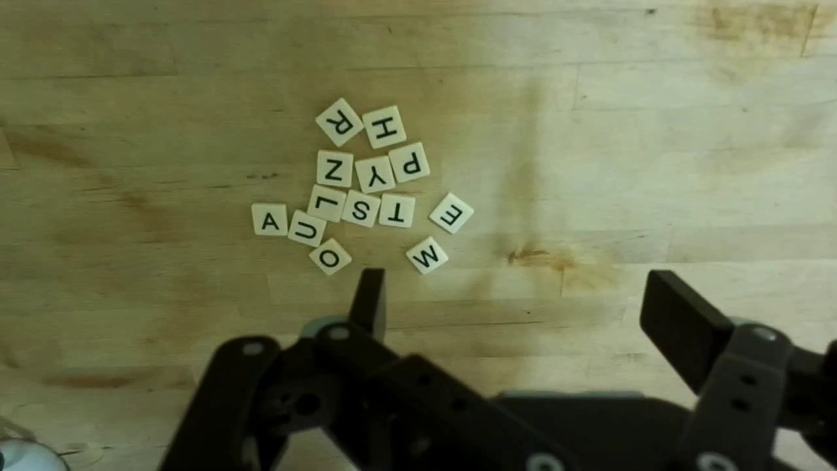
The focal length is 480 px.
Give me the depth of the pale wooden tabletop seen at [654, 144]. It's roughly 25.5 cm from the lens.
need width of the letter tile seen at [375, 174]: Somewhere near 1.8 cm.
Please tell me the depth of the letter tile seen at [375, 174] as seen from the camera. 25.8 cm, roughly.
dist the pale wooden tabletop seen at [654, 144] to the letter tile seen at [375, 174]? It's about 14.9 cm.
